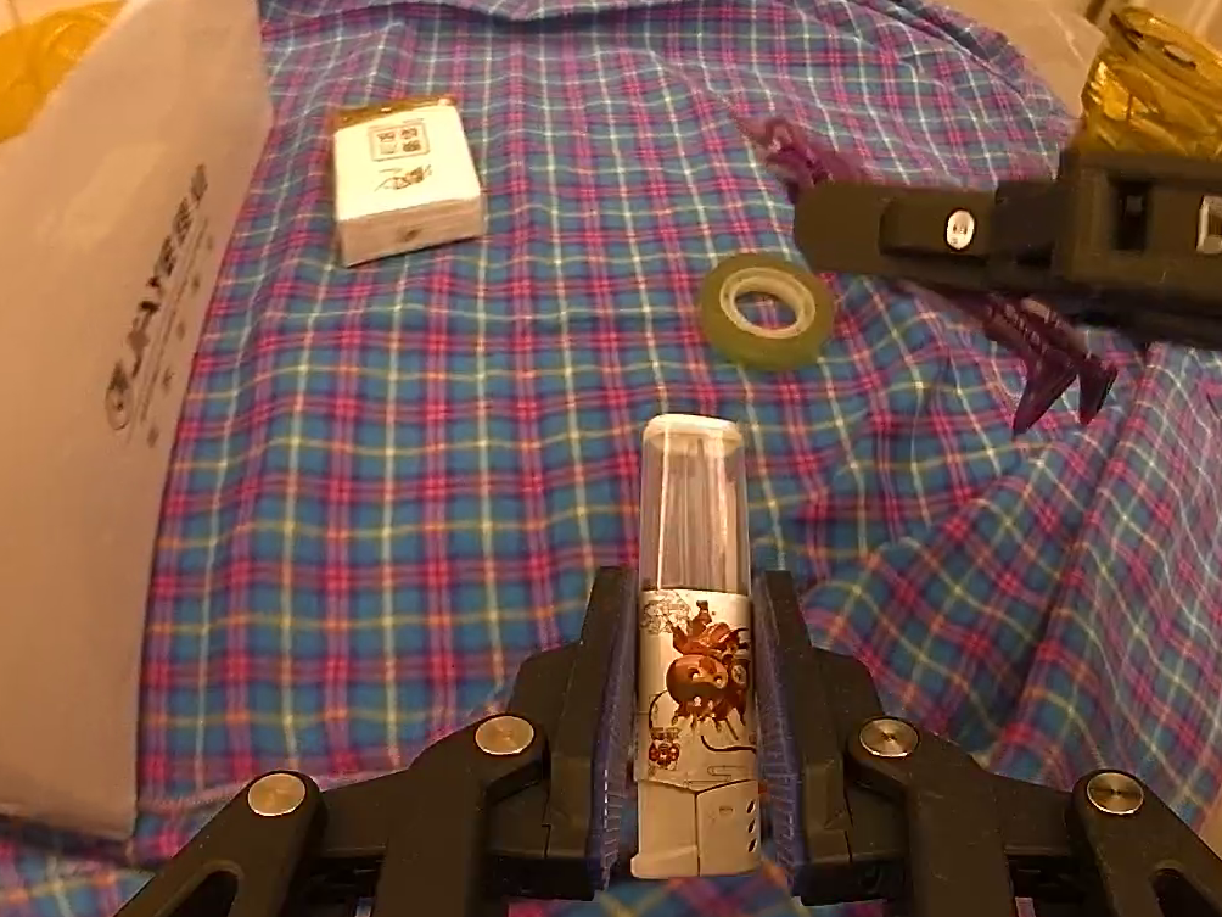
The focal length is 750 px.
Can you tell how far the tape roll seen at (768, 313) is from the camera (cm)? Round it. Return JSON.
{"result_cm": 27}
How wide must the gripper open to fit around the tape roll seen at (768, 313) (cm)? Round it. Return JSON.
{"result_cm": 5}
